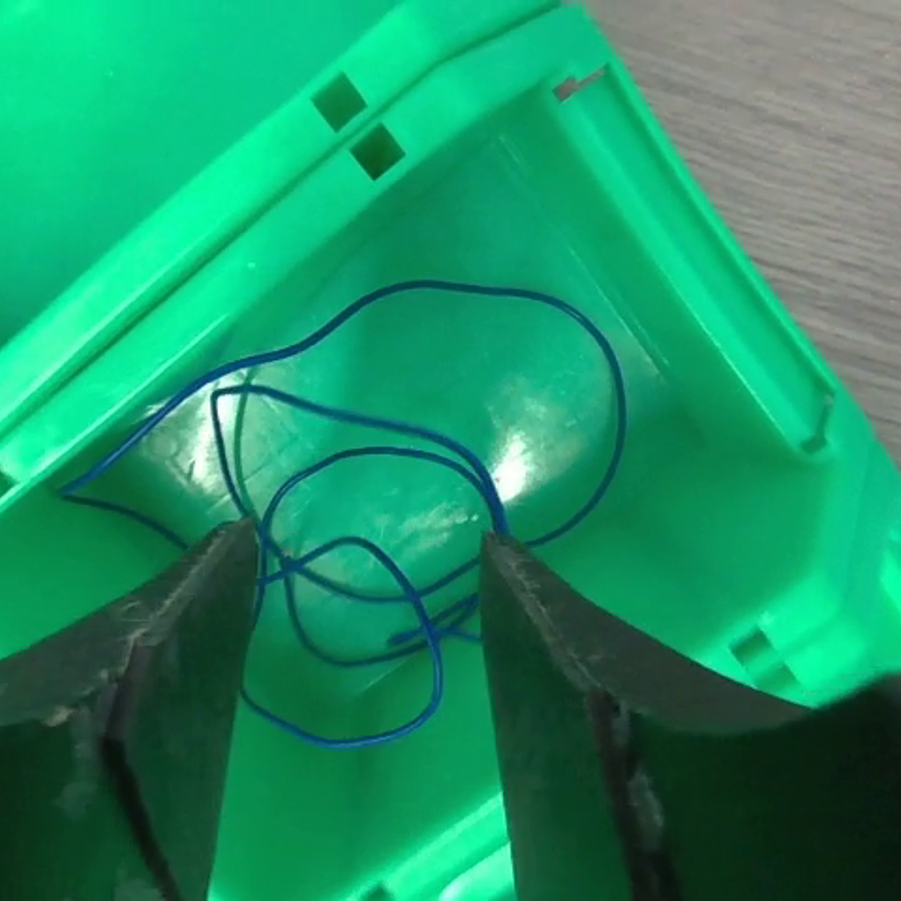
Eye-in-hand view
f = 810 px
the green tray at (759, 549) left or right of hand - Right.
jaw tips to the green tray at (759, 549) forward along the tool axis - 0.006 m.
